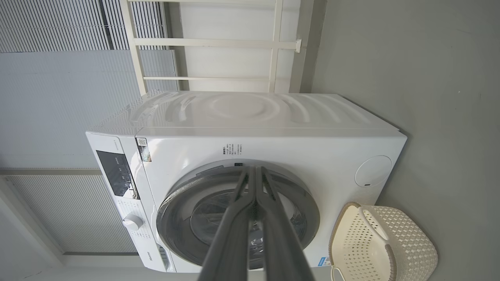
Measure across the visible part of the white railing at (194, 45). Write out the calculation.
Real size ≈ 93.0 cm
Edges: (129, 47), (300, 43)
Apparent size = √((300 - 129)² + (47 - 43)²) = 171 px
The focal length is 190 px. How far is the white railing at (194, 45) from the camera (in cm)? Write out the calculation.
Distance = focal length · real size / apparent size = 190 · 93.0 / 171 = 103.3 cm
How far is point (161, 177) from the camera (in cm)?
48.5
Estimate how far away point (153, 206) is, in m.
0.536
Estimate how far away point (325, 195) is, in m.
0.544
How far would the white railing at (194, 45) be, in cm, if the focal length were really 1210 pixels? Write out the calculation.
Distance = focal length · real size / apparent size = 1210 · 93.0 / 171 = 658.1 cm
